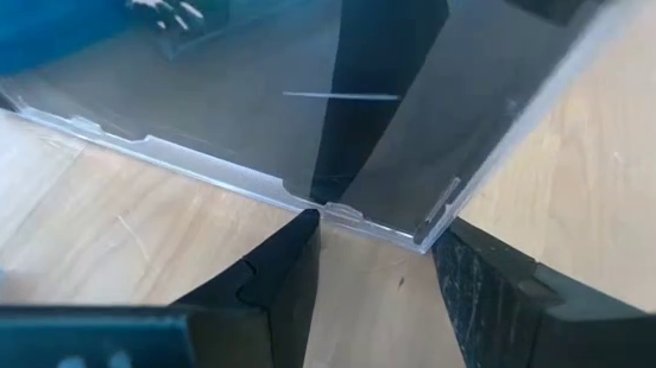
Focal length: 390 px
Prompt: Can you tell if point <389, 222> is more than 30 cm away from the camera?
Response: nope

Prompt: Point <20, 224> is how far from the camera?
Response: 11.4 cm

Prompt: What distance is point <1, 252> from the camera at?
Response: 11.0 cm

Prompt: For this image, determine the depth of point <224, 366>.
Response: 4.4 cm

